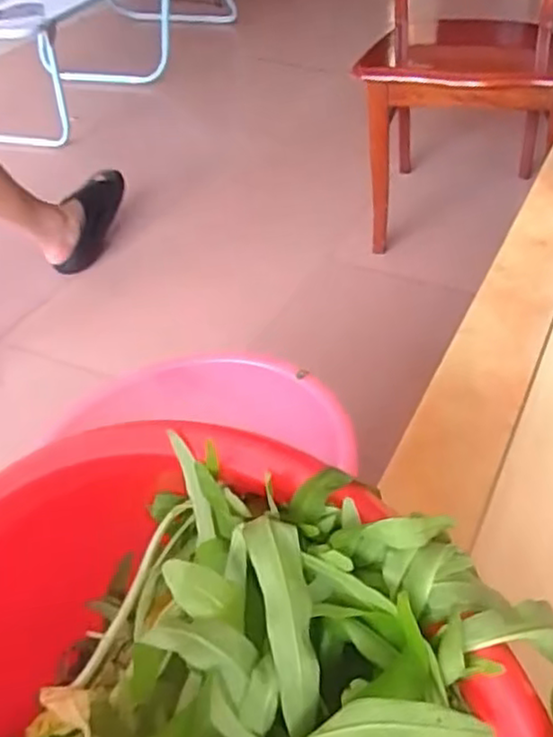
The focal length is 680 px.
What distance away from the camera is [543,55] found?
157.2 centimetres

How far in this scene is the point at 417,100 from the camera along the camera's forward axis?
1.340 metres

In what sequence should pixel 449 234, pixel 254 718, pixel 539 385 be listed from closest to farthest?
pixel 254 718 < pixel 539 385 < pixel 449 234

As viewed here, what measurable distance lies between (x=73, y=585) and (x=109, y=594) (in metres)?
0.022

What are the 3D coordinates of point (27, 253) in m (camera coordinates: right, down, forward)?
(-0.569, -0.278, 1.699)

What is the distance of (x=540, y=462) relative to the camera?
19.95 inches

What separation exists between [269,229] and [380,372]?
0.456m

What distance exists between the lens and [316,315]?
1.613 metres

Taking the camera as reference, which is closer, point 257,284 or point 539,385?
point 539,385

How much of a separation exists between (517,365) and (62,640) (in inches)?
15.83

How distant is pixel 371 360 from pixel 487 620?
1409mm

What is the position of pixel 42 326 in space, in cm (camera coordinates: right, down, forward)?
(-54.1, -10.8, 173.2)

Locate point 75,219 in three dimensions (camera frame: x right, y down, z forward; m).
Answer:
(-0.461, -0.358, 1.677)

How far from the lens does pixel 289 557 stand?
0.791ft

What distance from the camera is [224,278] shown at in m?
1.627

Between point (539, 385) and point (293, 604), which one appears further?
point (539, 385)

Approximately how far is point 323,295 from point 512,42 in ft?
2.651

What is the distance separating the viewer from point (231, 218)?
1797 mm

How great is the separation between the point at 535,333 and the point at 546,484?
0.562 ft

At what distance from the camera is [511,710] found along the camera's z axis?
22.2 centimetres

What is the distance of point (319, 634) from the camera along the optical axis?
250mm

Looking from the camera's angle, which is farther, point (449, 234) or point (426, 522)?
point (449, 234)

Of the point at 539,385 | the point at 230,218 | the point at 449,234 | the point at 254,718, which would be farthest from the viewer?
the point at 230,218
